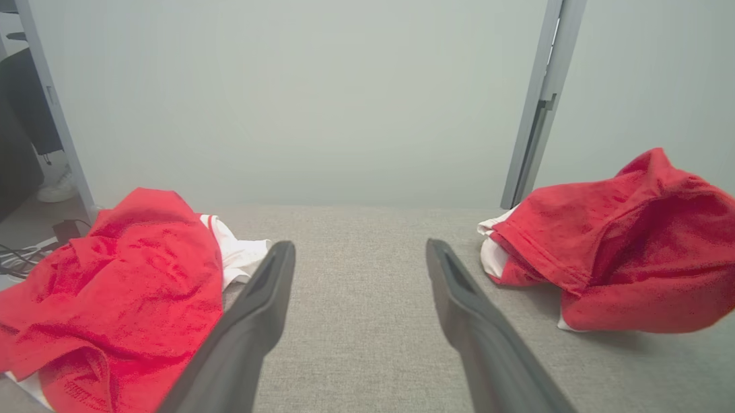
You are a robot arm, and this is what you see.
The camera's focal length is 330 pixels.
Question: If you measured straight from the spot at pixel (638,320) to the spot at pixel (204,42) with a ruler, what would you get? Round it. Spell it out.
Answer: Seventy-four centimetres.

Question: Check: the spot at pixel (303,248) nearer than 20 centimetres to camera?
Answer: Nope.

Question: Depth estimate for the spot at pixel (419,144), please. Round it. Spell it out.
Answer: Seventy-one centimetres.

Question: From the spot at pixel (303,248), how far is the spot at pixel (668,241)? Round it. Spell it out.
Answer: Thirty-one centimetres.

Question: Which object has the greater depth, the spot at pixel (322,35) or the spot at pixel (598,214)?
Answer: The spot at pixel (322,35).

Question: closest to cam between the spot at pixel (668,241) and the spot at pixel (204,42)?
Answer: The spot at pixel (668,241).

